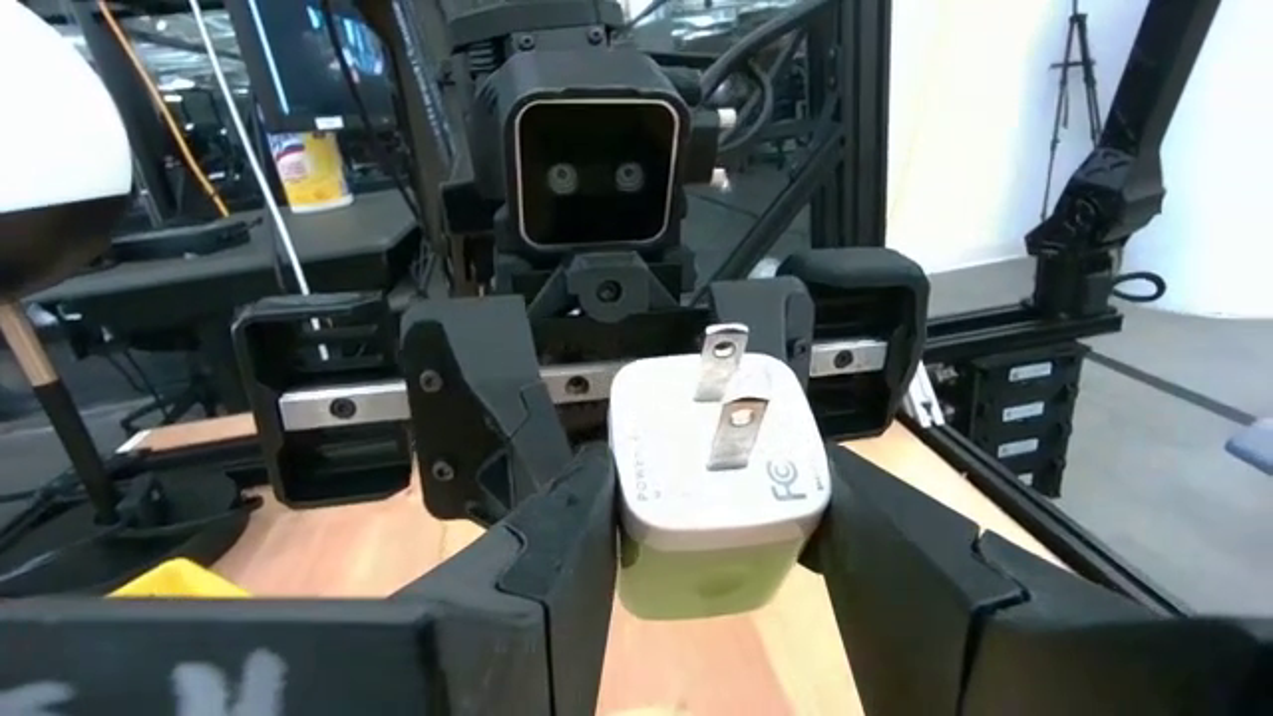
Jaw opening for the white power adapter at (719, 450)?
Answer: 3 cm
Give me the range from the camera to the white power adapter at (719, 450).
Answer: 9 cm
